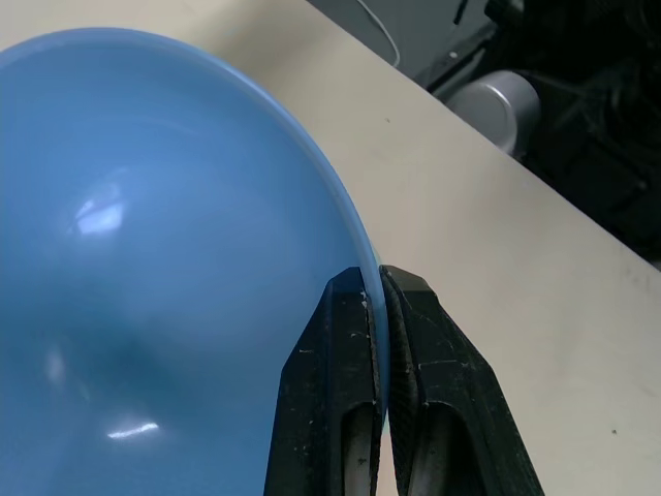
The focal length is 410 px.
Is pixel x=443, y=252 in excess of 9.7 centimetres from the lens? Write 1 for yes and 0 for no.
1
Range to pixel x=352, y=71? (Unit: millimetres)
271 millimetres.
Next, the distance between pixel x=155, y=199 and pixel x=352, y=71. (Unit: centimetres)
19.3 centimetres.
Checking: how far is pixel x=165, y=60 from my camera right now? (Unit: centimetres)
8.6 centimetres.
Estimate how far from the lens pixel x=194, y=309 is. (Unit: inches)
4.9 inches.
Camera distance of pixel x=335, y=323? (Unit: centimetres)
7.0 centimetres.
